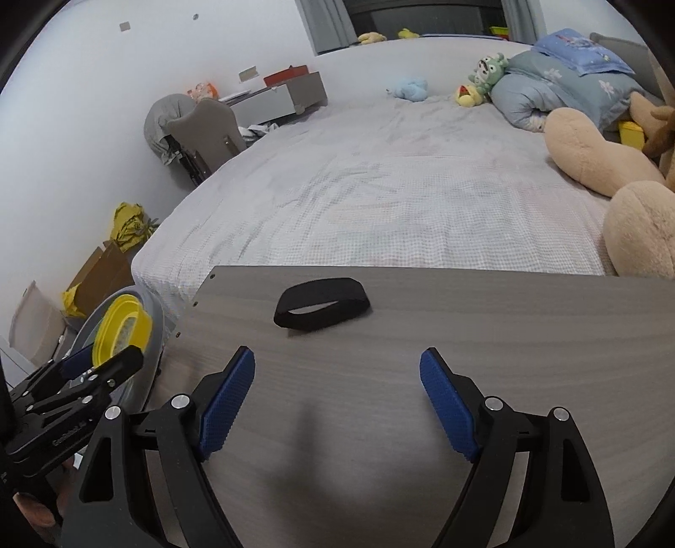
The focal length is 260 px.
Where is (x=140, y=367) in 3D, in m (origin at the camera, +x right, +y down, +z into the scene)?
(-0.140, 0.061, 0.136)

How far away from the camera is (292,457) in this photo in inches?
5.46

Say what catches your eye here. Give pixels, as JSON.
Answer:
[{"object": "black oval band", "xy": [323, 304]}]

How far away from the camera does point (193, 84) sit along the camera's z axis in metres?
1.33

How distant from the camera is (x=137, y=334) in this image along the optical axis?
144 millimetres

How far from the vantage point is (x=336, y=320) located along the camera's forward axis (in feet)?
0.66

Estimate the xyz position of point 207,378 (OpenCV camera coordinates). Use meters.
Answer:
(-0.051, 0.037, 0.086)

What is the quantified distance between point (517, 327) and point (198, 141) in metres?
1.63

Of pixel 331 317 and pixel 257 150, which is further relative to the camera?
pixel 257 150

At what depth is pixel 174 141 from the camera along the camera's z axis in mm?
1203

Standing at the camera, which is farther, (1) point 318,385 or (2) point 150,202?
(2) point 150,202

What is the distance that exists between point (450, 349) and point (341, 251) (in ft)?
0.91

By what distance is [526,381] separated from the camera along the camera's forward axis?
0.13m

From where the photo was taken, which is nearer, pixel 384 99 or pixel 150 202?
pixel 384 99

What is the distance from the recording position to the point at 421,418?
0.451 feet

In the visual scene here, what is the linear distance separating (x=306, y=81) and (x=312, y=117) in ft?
0.85

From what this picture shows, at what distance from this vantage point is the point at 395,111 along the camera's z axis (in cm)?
98.7

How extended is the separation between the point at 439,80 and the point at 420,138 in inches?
35.79
